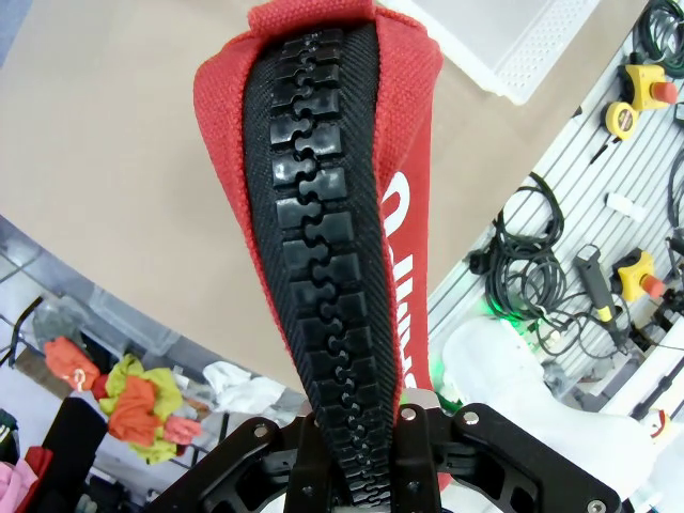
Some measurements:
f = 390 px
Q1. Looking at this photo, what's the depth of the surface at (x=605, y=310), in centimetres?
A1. approximately 62.8 centimetres

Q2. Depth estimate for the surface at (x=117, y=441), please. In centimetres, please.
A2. approximately 174.8 centimetres

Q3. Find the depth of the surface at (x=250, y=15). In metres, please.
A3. approximately 0.075 metres

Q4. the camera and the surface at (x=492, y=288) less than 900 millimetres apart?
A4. yep

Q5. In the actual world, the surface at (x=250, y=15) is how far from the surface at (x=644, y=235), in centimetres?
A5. approximately 84.5 centimetres

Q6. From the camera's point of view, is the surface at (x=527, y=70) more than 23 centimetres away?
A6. yep

